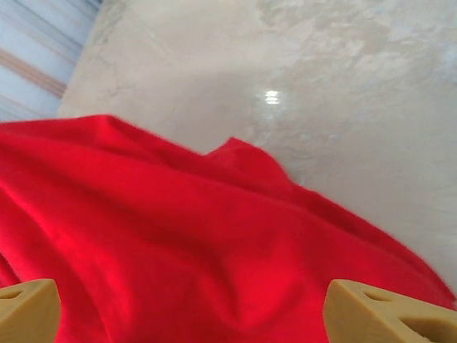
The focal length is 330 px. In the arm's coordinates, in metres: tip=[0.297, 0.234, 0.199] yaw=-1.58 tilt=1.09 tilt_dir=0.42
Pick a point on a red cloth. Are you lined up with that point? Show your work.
Red cloth: at (199, 254)
Where the gripper would land if it went straight down: (359, 323)
Error right in the picture ≈ -0.048 m
Error up in the picture ≈ 0.032 m
Picture right, in the arm's axes = (cos(yaw), sin(yaw)) = (cos(-1.58), sin(-1.58)) = (-0.009, -1.000)
Picture up, in the arm's axes = (-sin(yaw), cos(yaw)) = (1.000, -0.009)
Move = error right × picture right + error up × picture up = -0.048 × (-0.009, -1.000) + 0.032 × (1.000, -0.009) = (0.032, 0.048) m
New position = tip + move = (0.297, 0.234) + (0.032, 0.048) = (0.329, 0.282) m
Length of the move = √(0.032² + 0.048²) = 0.058 m
Lined up (within 0.02 m)? 0.058 ≥ 0.02, so no
